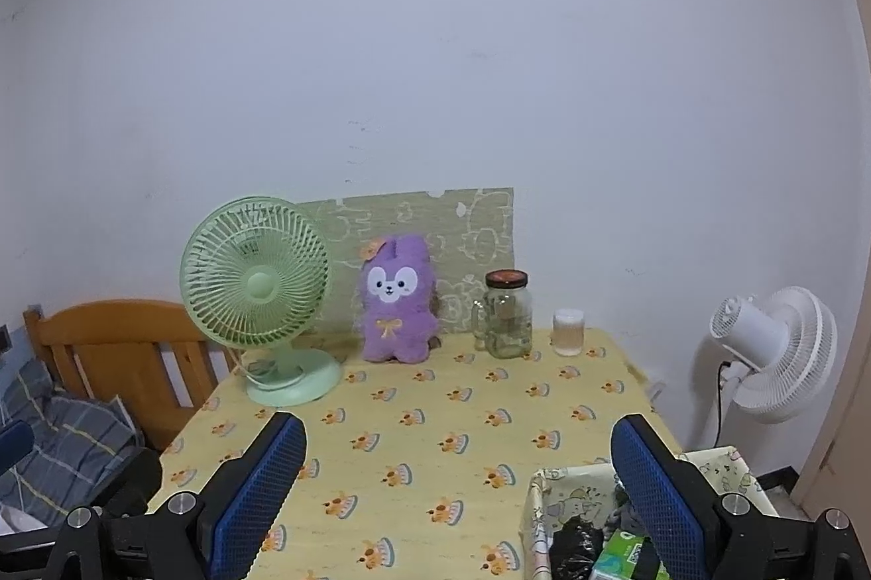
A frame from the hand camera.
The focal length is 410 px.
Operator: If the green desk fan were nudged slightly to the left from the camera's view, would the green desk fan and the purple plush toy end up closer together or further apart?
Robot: Further apart
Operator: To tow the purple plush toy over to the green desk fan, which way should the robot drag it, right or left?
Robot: Left
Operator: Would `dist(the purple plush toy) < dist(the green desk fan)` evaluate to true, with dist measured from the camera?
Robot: No
